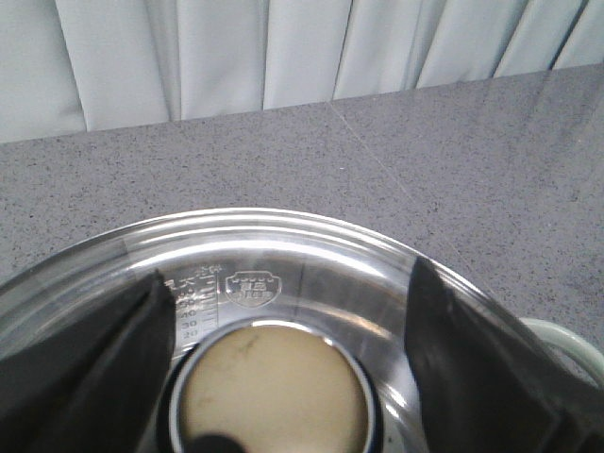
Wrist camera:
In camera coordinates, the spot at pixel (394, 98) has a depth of 0.594 meters.
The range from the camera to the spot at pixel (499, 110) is 0.598 meters.
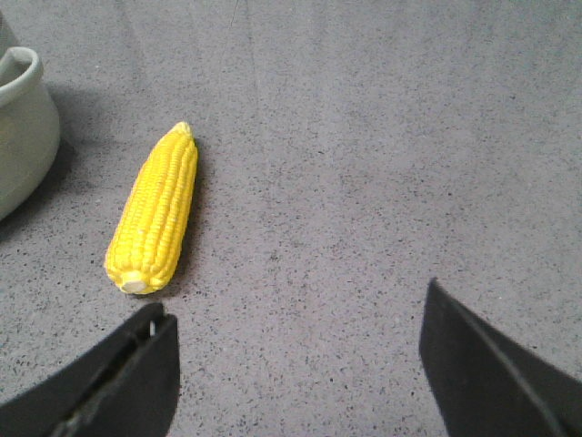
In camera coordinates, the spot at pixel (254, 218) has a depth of 0.389 meters.
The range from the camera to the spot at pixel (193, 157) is 0.399 meters.
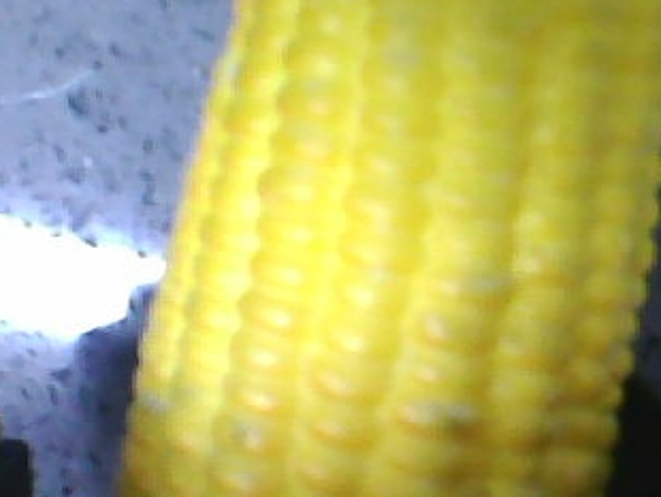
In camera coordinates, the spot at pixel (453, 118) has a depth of 0.091 meters.
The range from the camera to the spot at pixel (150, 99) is 0.137 meters.
